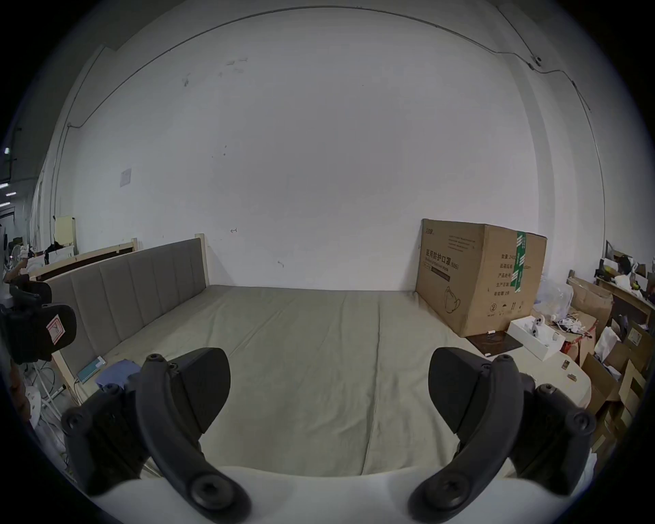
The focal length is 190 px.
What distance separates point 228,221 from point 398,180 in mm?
1149

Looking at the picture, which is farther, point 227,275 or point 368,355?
point 227,275

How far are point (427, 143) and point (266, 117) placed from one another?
1.094 m

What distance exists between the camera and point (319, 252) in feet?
4.036

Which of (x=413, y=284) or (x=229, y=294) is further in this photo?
(x=413, y=284)

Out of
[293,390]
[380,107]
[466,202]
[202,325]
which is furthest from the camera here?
[466,202]

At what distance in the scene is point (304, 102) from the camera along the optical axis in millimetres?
1001

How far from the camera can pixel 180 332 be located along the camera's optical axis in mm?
653

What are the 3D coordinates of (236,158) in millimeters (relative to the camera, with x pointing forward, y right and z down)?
(1096, -616, -698)

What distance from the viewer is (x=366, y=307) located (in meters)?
1.008

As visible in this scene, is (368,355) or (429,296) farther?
(429,296)

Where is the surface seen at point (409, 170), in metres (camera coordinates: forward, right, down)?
(1.089, 0.531, -0.592)

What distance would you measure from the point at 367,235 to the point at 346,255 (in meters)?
0.181

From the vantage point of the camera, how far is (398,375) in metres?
0.519

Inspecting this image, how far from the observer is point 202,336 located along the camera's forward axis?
0.659m

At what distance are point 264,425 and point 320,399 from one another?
16.7cm

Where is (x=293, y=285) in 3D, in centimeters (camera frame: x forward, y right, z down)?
(127.8, -22.5, 15.2)

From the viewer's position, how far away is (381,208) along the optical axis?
1160mm

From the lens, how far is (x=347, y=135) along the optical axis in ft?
3.461

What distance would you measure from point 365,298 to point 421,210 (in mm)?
679

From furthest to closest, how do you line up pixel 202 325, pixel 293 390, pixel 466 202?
pixel 466 202, pixel 202 325, pixel 293 390

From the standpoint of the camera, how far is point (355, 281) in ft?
4.150

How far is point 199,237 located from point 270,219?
55.0 cm
